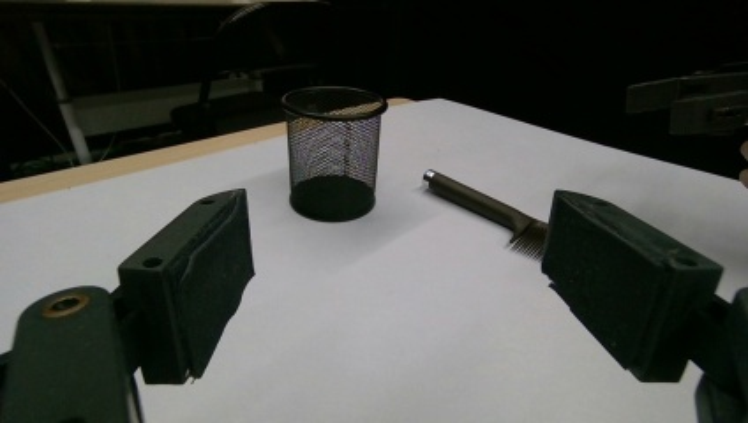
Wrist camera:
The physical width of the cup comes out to 77 mm.
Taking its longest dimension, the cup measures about 127 mm.
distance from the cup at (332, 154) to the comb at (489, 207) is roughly 155 mm
